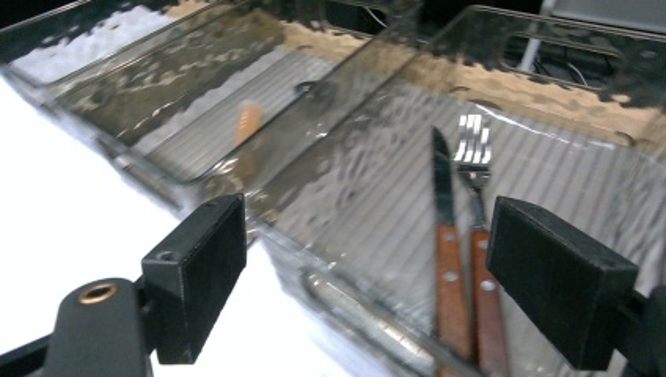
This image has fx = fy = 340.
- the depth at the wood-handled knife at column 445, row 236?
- 22.1 cm
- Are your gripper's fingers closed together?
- No, they're apart.
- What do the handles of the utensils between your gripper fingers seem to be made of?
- Brown wood.
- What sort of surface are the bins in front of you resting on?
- They are on a bright white surface.
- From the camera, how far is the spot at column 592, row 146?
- 26.6 cm
